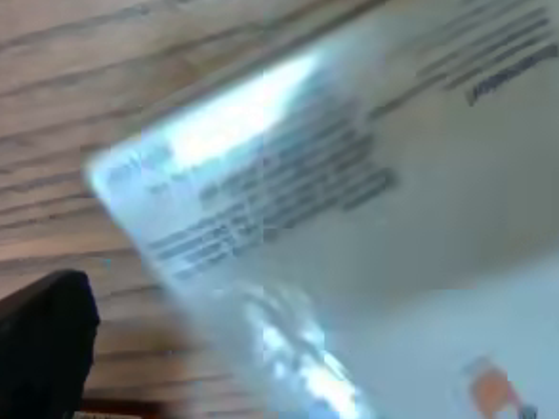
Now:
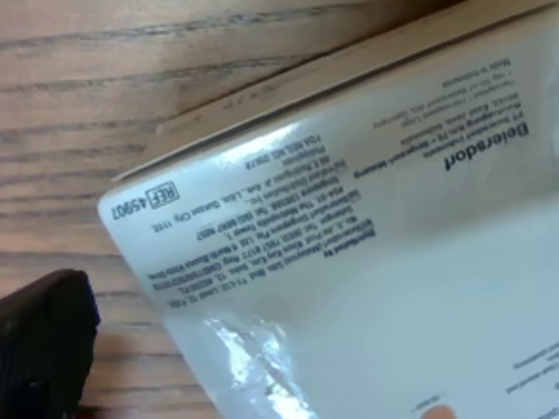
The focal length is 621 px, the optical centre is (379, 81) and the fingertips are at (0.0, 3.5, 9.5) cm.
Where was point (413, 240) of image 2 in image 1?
[440, 187]
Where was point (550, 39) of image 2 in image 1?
out of view
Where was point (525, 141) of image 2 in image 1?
[558, 64]
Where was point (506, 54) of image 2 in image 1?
out of view
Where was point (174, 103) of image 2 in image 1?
[177, 80]
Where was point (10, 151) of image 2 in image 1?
[26, 154]
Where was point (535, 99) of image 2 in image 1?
out of view
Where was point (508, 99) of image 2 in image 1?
[535, 16]
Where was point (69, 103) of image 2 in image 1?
[74, 97]
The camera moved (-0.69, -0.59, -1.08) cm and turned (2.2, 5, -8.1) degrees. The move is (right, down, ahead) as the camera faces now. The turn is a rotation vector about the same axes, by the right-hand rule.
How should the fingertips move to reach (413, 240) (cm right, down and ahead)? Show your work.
Same point in image 1: (440, 187)
Lens distortion: small
With the camera's turn undone = (440, 187) rotated by (-2.2, -5, 8.1) degrees = (369, 215)
Shift in x = 369 - 413 = -44 px
Pixels from centre = 369 - 379 = -10 px
Depth = (focal length * move right - pixels from centre * move ahead) / shift = (621 * (-0.69) - (-10) * (-1.08)) / (-44) = (-428.49 - 10.8) / (-44) = -439.29 / (-44) = 10.0 cm
Right of the camera = (x - centre x) * depth / focal length = (413 - 379) * 10.0 / 621 = 0.5 cm
Down from the camera = (y - centre y) * depth / focal length = (240 - 81) * 10.0 / 621 = 2.6 cm
From the fingertips = (right, down, depth) - fingertips = (0.5, 2.6, 10.0) - (0.0, 3.5, 9.5) = (0.5, -0.9, 0.5) cm
Between the fingers? maybe
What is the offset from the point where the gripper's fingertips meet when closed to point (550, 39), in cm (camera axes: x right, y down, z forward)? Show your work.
Same point in image 1: out of view, so can't triangulate
Depth by eye: about 8.8 cm
Right of the camera = (x - centre x) * depth / focal length = (550 - 379) * 8.8 / 621 = 2.4 cm
Down from the camera = (y - centre y) * depth / focal length = (39 - 81) * 8.8 / 621 = -0.6 cm
From the fingertips = (right, down, depth) - fingertips = (2.4, -0.6, 8.8) - (0.0, 3.5, 9.5) = (2.4, -4.1, -0.7) cm
Between the fingers? no
